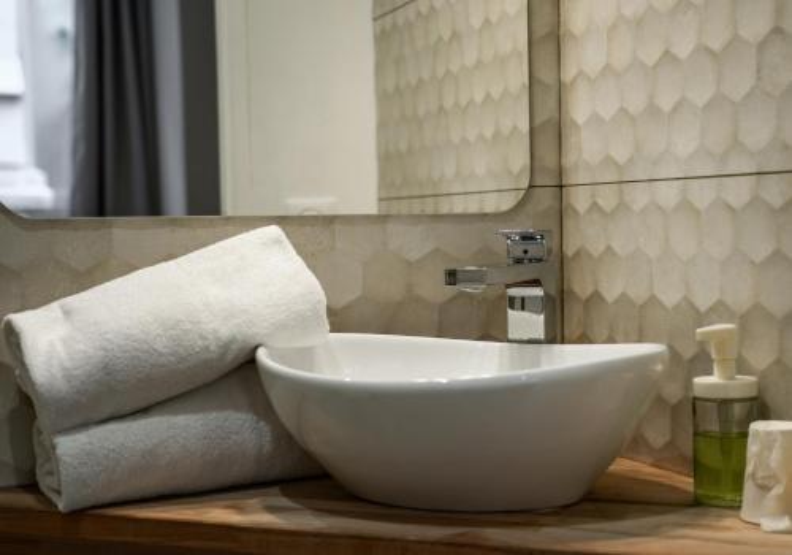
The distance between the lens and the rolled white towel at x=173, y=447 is 5.7 feet.
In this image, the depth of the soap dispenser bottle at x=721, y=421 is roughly 5.5 feet.
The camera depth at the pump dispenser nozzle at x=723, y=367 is 5.5 feet.
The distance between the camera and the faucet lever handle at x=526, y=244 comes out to 6.1 feet.
